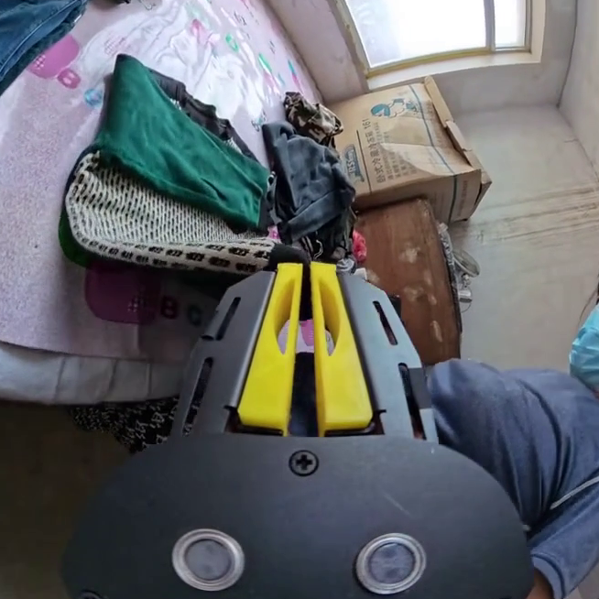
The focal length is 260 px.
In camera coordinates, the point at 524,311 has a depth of 158 centimeters.
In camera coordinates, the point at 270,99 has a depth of 89 centimeters.
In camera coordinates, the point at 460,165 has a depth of 133 centimeters.
